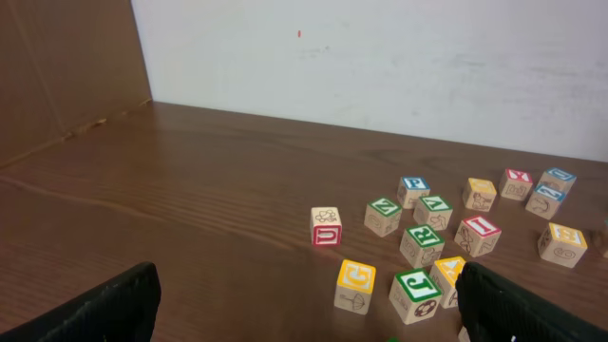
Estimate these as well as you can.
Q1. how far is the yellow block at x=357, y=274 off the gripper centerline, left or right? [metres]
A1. Should be 0.045m right.

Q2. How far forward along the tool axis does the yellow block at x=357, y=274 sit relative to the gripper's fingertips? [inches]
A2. Approximately 5.1in.

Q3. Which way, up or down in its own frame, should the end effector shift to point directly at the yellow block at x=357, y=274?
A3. Shift down.

